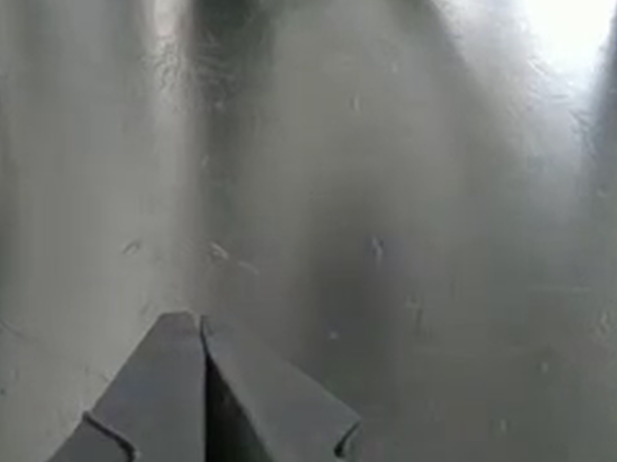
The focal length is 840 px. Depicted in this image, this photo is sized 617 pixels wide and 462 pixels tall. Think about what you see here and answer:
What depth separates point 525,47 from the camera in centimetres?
53.3

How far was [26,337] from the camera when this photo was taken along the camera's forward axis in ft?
0.956

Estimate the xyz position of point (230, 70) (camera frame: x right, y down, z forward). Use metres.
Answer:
(-0.047, -0.094, 0.490)

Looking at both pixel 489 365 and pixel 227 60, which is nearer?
pixel 489 365

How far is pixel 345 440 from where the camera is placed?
0.074 meters

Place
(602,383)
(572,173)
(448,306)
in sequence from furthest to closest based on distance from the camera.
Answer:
(572,173) > (448,306) > (602,383)

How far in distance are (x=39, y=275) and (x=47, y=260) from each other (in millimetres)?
10

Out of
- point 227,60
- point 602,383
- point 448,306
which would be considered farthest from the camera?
point 227,60

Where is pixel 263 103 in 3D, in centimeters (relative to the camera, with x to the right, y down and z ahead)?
(-2.6, -6.9, 45.7)

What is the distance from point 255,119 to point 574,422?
226 mm

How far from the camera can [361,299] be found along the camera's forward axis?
1.067ft

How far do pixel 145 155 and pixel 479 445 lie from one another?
0.213 metres

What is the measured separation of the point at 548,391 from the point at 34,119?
284 mm

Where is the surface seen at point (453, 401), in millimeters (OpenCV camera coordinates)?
(45, 55, 287)

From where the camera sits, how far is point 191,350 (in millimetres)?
92

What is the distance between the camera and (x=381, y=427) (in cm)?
27.4

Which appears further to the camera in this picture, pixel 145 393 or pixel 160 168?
pixel 160 168

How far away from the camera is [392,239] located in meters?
0.359

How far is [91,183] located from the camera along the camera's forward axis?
1.244 feet

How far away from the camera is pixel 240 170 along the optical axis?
396 mm

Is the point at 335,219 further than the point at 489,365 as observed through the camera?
Yes

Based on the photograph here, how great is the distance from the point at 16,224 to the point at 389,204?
16.4 cm

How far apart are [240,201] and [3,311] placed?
0.120 metres
